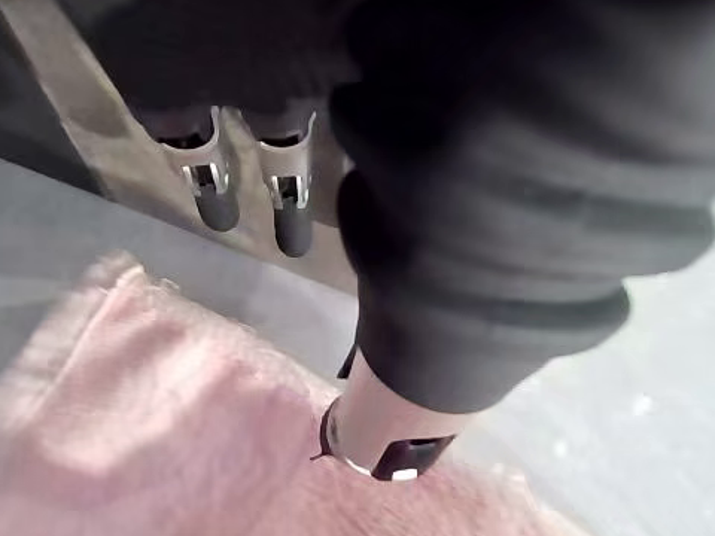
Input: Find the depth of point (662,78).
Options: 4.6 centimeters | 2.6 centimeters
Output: 4.6 centimeters
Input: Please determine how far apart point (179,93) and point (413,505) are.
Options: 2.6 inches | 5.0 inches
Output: 5.0 inches
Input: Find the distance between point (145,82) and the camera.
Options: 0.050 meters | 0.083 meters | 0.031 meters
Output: 0.083 meters
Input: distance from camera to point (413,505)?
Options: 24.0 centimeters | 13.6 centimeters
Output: 13.6 centimeters
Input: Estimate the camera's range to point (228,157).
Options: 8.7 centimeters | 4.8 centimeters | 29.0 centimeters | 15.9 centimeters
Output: 15.9 centimeters
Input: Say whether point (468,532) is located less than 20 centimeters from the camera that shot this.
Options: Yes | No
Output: Yes
